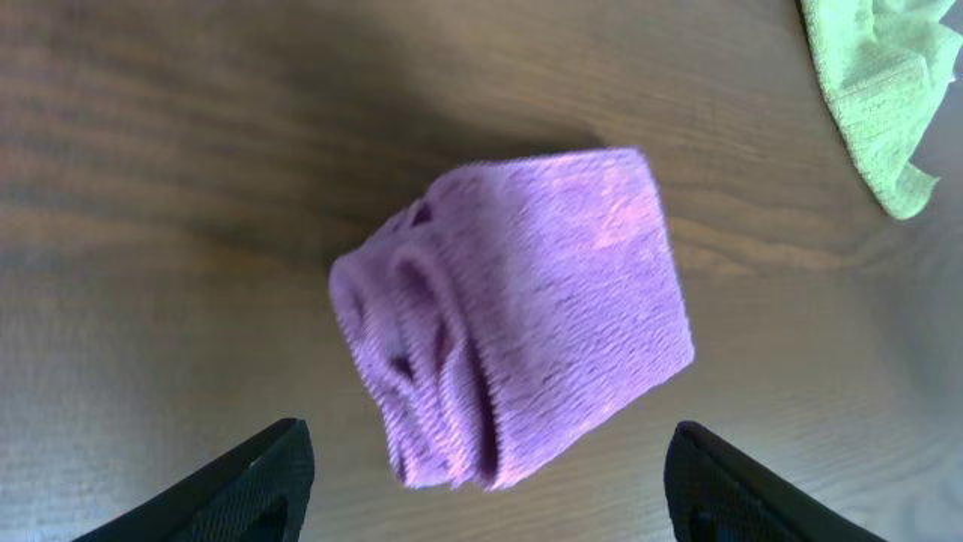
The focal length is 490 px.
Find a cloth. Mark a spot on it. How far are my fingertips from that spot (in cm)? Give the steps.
Where the fingertips would meet: at (480, 445), depth ≈ 9.5 cm
Cloth: at (506, 295), depth ≈ 15.0 cm
Forward = object depth − fingertip depth = 15.0 − 9.5 = 5.5 cm
Right of the fingertips ≈ 0.7 cm
Down from the fingertips ≈ -2.6 cm
Total distance = √(forward² + right² + down²) = √(5.5² + 0.7² + (-2.6)²) = 6.1 cm
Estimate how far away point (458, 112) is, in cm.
22.0
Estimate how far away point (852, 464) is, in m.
0.35
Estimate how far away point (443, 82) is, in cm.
21.8
